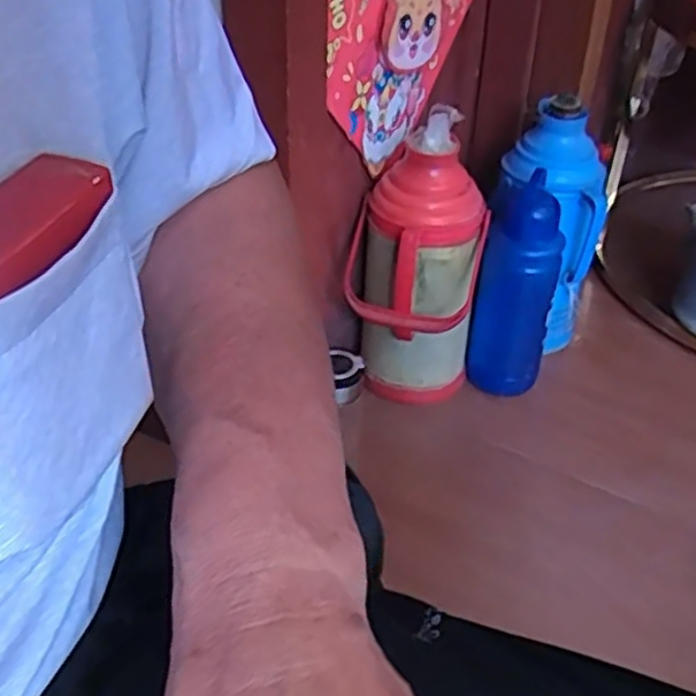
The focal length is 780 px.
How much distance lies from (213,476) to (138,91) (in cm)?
13.4

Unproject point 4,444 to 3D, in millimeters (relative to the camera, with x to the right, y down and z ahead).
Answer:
(-89, 25, 204)

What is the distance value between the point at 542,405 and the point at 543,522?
9.33 inches

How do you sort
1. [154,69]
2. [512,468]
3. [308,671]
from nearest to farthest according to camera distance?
[308,671] → [154,69] → [512,468]

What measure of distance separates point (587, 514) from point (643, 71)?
80.4cm

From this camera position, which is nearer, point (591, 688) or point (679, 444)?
point (591, 688)

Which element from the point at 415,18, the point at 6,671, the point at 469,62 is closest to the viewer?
the point at 6,671

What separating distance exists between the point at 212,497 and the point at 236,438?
0.022m

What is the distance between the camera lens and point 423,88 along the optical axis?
104.4 centimetres

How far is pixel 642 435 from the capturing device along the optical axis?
1.076 m

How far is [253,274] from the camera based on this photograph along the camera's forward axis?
30.8 cm

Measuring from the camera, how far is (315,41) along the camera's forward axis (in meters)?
0.688

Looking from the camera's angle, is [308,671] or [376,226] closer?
[308,671]

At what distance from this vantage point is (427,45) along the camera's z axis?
984 millimetres

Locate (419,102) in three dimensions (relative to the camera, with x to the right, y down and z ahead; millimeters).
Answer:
(98, -335, 1053)

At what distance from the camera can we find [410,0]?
0.909m

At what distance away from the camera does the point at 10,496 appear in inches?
8.44

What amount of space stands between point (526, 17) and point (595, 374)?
54.3 centimetres

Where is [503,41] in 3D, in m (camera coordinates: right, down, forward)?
(0.230, -0.452, 1.135)

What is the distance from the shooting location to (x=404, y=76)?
98.9 cm

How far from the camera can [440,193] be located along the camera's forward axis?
948 millimetres

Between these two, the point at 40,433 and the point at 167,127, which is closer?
the point at 40,433

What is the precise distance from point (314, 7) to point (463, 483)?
617 mm
